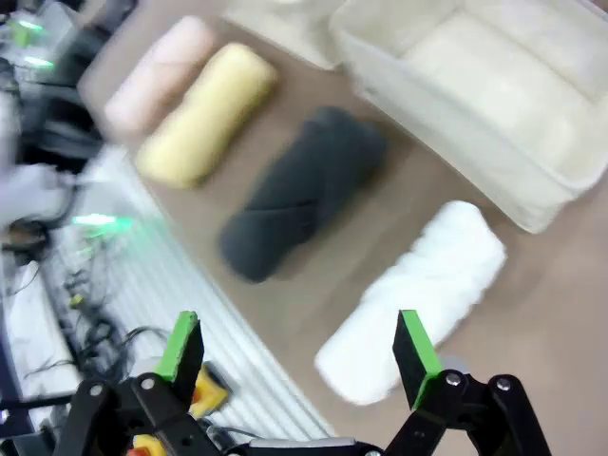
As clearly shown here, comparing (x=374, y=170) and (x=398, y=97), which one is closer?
(x=398, y=97)

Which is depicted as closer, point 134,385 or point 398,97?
point 134,385

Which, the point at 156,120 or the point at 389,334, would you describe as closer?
the point at 389,334

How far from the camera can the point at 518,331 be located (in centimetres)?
31.3

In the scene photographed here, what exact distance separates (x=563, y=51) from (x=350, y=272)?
36.9cm

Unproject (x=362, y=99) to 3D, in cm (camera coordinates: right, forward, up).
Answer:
(7.3, 41.4, 17.4)

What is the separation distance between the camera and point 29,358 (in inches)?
31.80

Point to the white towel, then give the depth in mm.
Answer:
(418, 294), 291 mm

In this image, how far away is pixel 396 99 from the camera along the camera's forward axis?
326 millimetres

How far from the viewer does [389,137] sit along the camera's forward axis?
39.6 cm

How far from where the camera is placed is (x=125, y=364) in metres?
0.68

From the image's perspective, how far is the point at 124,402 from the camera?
0.279 ft

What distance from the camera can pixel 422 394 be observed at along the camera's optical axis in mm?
101

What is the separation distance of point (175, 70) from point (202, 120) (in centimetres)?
15.1

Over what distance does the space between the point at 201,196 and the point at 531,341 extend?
1.521 feet

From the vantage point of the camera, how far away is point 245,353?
58.9cm

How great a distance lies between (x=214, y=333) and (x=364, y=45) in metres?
0.54

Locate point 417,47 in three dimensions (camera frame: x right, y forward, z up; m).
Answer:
(0.149, 0.395, 0.250)
